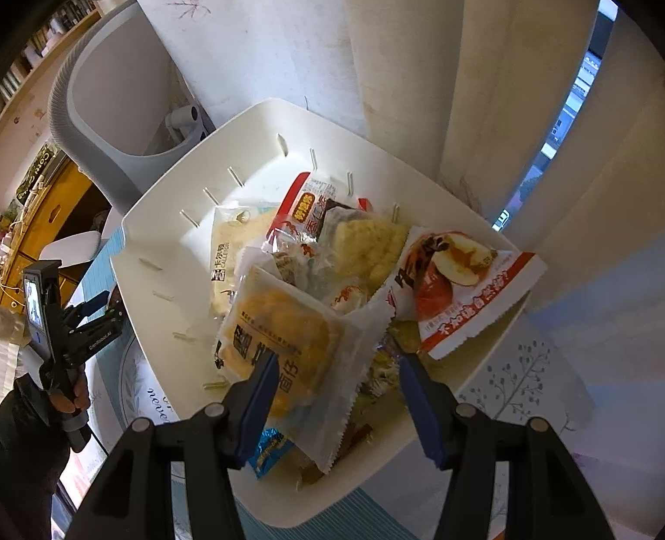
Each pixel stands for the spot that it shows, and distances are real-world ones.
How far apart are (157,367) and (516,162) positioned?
10.87 inches

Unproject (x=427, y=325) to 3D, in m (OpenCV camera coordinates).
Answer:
(0.055, 0.032, 0.145)

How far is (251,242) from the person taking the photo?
0.241m

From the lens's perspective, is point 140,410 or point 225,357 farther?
point 140,410

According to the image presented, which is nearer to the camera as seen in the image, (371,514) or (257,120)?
(371,514)

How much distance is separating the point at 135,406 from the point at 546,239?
452mm

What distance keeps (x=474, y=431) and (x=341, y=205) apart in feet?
0.718

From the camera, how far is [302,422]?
135 millimetres

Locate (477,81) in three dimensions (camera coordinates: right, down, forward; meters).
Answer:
(0.073, -0.100, 0.096)

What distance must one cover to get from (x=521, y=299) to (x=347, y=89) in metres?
0.210

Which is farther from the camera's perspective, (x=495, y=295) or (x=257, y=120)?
(x=257, y=120)

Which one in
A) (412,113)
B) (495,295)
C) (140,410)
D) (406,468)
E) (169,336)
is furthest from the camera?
(140,410)

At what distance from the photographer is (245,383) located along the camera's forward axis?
0.296 ft

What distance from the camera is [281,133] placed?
11.56 inches

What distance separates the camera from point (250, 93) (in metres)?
0.357

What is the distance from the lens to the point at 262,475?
142 millimetres

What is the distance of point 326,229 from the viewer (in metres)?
0.220

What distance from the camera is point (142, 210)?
232 millimetres

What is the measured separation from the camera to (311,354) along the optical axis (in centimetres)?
13.4

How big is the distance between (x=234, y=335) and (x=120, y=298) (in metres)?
0.234

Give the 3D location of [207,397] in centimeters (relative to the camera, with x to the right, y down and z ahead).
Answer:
(-10.4, 10.3, 18.3)

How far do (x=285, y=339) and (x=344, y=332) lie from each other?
0.110 ft

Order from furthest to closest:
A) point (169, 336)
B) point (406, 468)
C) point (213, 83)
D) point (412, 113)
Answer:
point (213, 83), point (169, 336), point (406, 468), point (412, 113)
